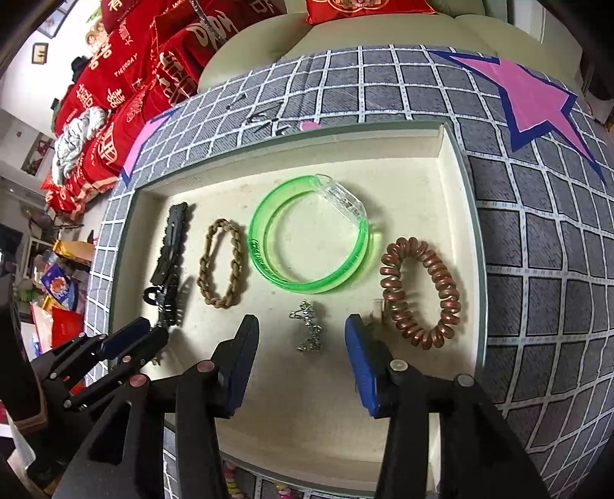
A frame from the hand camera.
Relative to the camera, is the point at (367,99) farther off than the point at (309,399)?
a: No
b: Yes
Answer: b
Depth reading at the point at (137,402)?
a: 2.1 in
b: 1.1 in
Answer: a
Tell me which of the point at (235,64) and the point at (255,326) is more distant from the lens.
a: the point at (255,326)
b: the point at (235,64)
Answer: b
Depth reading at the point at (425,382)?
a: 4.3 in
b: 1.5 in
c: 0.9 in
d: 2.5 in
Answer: d
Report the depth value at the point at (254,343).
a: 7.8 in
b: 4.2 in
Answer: b
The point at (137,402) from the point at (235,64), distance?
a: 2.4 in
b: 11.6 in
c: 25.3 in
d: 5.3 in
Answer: c
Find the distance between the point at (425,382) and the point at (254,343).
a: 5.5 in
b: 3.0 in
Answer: b
